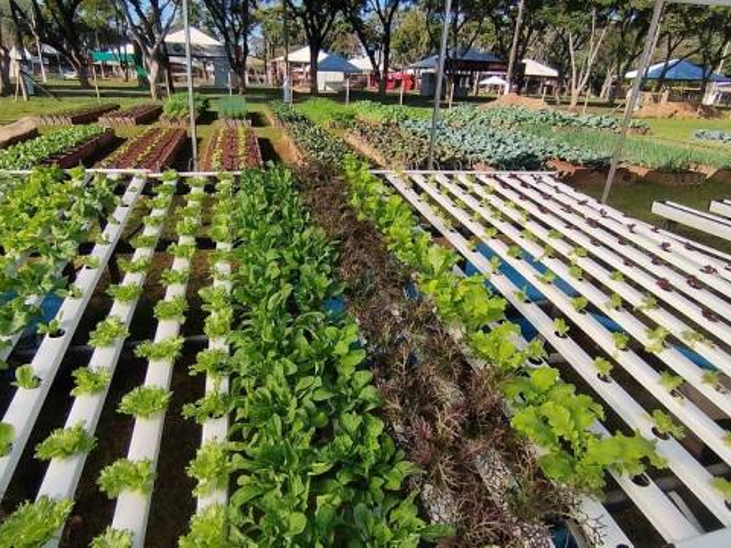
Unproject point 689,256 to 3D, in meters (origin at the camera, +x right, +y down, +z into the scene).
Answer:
(2.20, -0.12, 3.23)

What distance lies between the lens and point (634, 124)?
23.1 metres

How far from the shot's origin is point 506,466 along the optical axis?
167 cm

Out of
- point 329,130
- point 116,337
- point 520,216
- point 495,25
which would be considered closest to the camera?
point 116,337

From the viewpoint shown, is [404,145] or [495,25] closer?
[404,145]

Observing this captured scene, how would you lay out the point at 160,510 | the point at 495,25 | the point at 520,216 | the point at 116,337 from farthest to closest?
the point at 495,25
the point at 520,216
the point at 160,510
the point at 116,337

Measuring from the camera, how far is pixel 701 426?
1867mm

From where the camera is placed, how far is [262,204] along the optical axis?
12.0ft

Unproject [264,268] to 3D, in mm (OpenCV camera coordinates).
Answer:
(-612, -32, 2808)

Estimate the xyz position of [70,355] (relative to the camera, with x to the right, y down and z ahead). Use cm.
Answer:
(-211, 58, 331)

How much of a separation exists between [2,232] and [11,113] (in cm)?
2103

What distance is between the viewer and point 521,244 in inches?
132

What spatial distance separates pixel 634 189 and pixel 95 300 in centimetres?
1028

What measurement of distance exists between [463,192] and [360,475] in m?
3.23

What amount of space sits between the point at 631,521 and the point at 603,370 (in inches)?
57.4

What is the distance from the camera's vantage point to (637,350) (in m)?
3.41

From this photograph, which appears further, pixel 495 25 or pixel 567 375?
pixel 495 25

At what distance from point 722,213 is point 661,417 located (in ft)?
15.2

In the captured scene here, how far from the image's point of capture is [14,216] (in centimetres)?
331

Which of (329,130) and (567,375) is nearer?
(567,375)

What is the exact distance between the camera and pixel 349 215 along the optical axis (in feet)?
12.2

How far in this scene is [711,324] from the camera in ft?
7.99

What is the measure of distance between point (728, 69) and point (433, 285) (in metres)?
76.5
